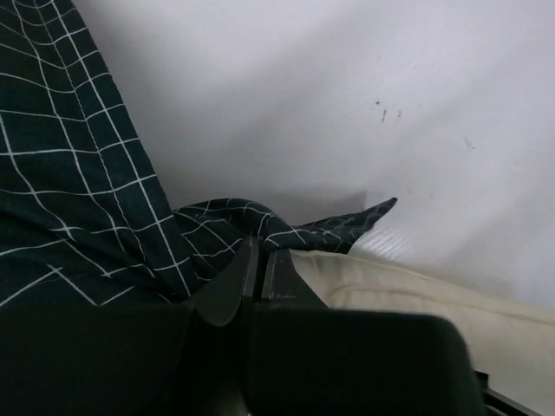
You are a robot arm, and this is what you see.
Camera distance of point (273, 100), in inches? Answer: 10.1 inches.
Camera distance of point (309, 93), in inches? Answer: 10.3 inches.
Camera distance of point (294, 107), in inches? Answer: 10.3 inches.
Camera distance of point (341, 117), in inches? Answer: 10.6 inches.
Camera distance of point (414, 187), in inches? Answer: 11.5 inches.
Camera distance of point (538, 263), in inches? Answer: 13.0 inches.
